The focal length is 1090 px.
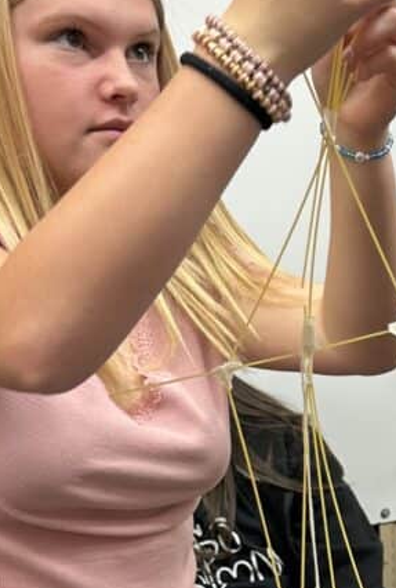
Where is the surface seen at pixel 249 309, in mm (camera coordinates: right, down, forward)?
(44, 14, 939)

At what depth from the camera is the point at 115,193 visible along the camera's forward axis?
1.75 ft

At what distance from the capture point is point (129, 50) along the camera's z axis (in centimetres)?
84

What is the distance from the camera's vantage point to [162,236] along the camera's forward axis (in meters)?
0.53

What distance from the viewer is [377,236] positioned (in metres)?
0.81

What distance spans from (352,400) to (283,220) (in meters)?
0.31

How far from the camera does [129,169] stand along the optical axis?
53 centimetres

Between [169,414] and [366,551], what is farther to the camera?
[366,551]

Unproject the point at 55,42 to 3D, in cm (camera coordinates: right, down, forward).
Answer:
(-10, -18, 80)

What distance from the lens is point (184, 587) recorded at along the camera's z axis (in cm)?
88

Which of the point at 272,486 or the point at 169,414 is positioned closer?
the point at 169,414

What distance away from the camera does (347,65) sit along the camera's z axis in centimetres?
73

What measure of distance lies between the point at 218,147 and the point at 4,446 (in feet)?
0.92

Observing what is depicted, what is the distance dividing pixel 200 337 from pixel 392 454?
3.10 feet

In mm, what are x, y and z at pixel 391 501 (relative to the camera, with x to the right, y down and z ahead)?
(321, 345, 1770)

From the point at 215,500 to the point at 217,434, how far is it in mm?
530

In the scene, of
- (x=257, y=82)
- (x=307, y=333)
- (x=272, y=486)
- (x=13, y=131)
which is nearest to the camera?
(x=257, y=82)

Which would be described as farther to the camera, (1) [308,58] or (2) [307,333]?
(2) [307,333]

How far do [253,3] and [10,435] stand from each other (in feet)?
1.07

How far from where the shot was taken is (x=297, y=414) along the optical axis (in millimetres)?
1474

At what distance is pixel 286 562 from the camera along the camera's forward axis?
1.41 m

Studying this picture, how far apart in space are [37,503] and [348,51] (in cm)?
36

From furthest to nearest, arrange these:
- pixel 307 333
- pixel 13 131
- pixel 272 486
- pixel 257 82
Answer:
1. pixel 272 486
2. pixel 13 131
3. pixel 307 333
4. pixel 257 82
